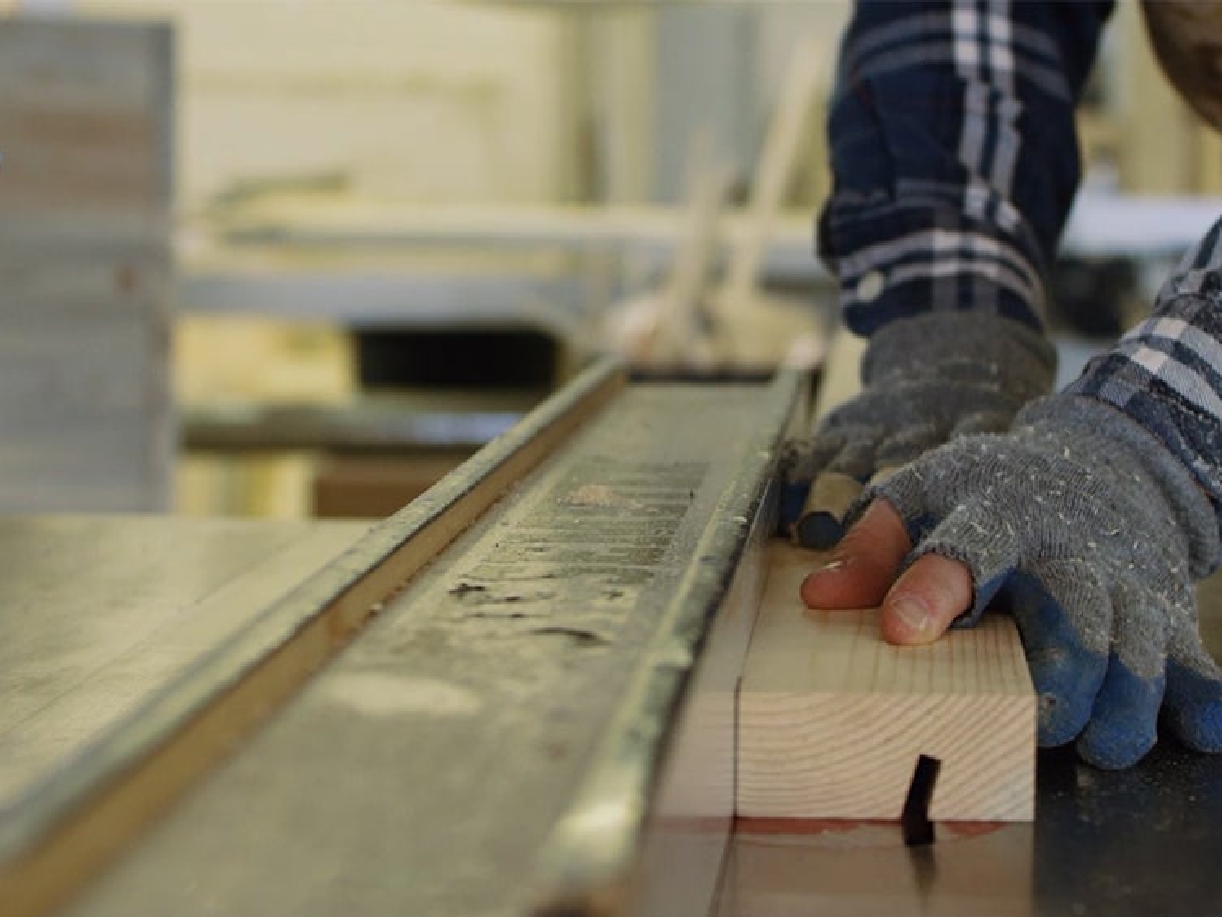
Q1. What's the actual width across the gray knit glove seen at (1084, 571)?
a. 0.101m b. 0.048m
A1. a. 0.101m

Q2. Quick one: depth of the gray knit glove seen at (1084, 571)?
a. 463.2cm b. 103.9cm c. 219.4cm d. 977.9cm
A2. b. 103.9cm

